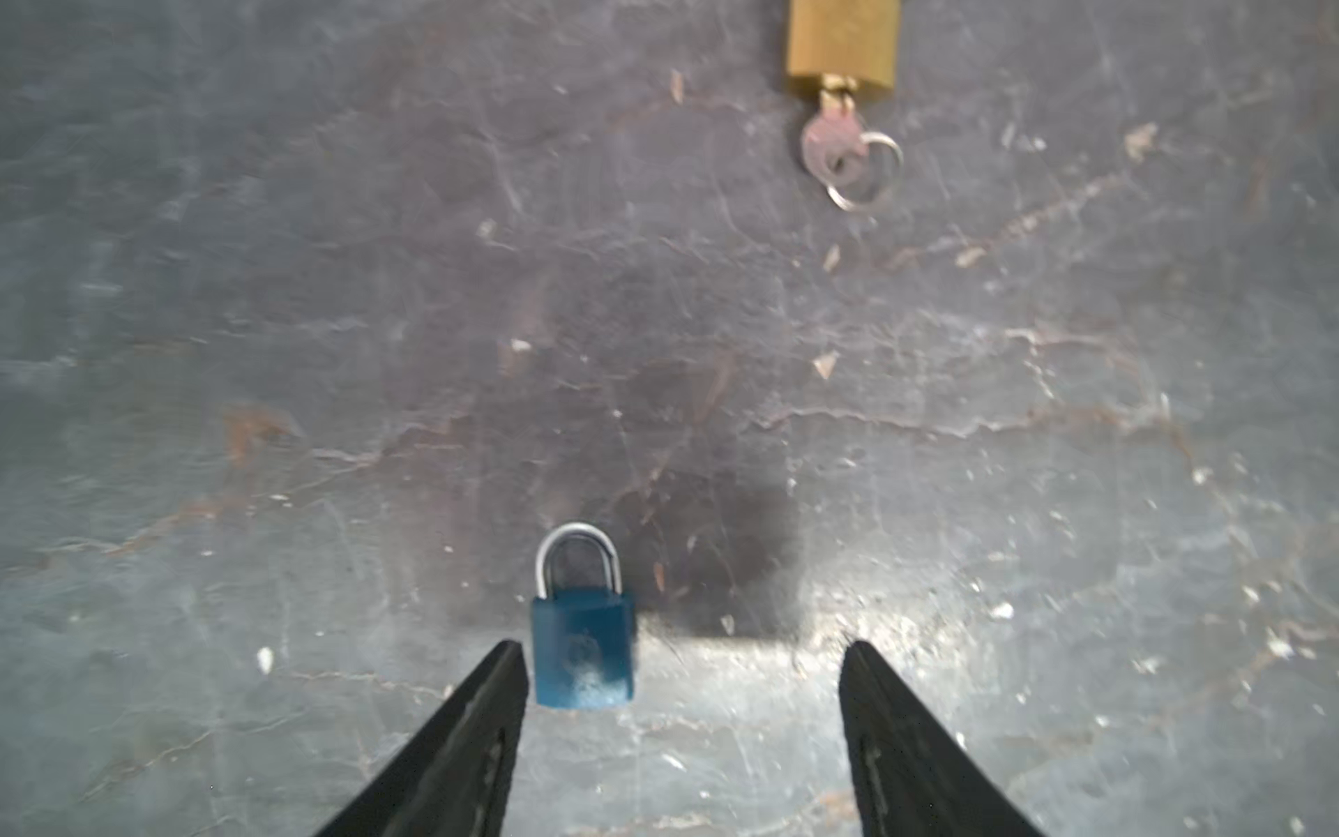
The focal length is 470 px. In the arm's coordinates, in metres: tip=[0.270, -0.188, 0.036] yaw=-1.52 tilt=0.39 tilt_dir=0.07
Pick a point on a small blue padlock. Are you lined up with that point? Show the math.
Small blue padlock: pixel (583, 626)
Spot straight below the gripper: (674, 602)
Offset right in the image ≈ -0.022 m
Offset up in the image ≈ -0.001 m
Image right, in the arm's axes = (cos(yaw), sin(yaw)) = (cos(-1.52), sin(-1.52)) = (0.051, -0.999)
Image up, in the arm's axes = (-sin(yaw), cos(yaw)) = (0.999, 0.051)
Move = offset right · image right + offset up · image up = -0.022 · (0.051, -0.999) + (-0.001) · (0.999, 0.051) = (-0.002, 0.022) m
New position = tip + move = (0.270, -0.188) + (-0.002, 0.022) = (0.268, -0.166) m
Length of the move = √((-0.002)² + 0.022²) = 0.022 m
Lined up (within 0.02 m)? 0.022 ≥ 0.02, so no
